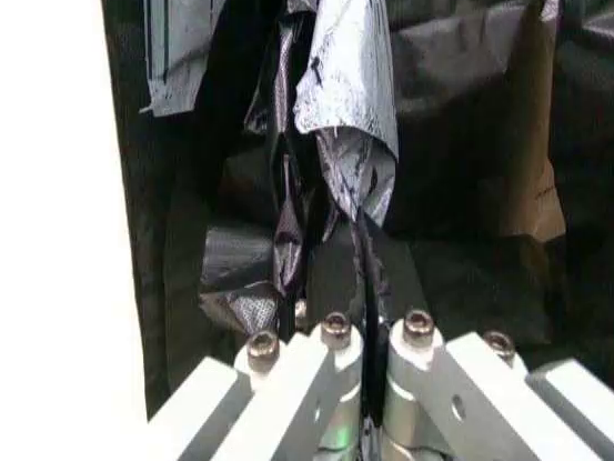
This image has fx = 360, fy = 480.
the depth at point (62, 438) (m)?
Answer:
Approximately 0.269 metres.
How do the garbage bag at (341, 108) and point (19, 223) compare, which is closer to the camera?
Answer:
The garbage bag at (341, 108).
What's the depth of point (63, 148) in this frame (m)?
Answer:
Approximately 0.219 metres.
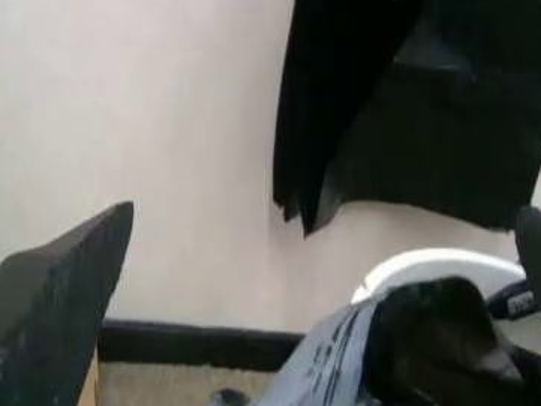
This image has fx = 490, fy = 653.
the depth at the bag at (442, 405) (m)?
Answer:
Approximately 0.256 metres.
How do point (71, 403) and point (322, 195) compare, which is closer to the camera?
Answer:
Point (71, 403).
What's the depth of point (325, 188) in this frame (m)?
Answer:
Approximately 0.534 metres.
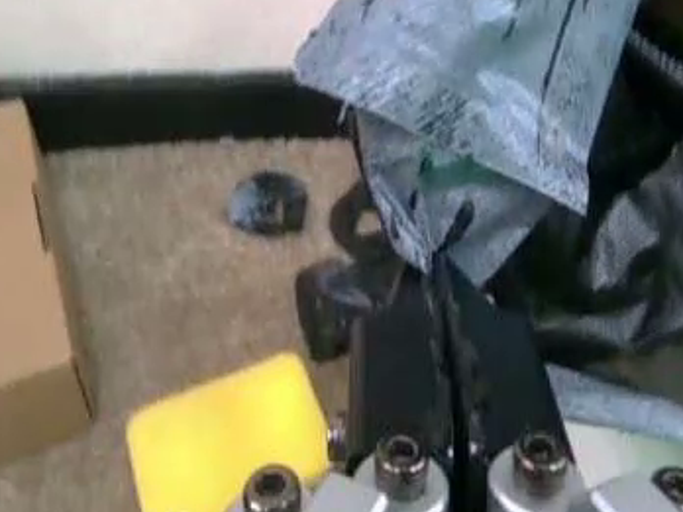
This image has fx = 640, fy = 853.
the depth at point (501, 65) (m)?
Answer:
Approximately 0.127 metres.
How do point (4, 14) and the yellow sponge at (232, 438) compare, which is closer to the camera?
Answer:
The yellow sponge at (232, 438).
What's the depth of point (263, 240) in this frame (m)?
Answer:
Approximately 0.494 metres.
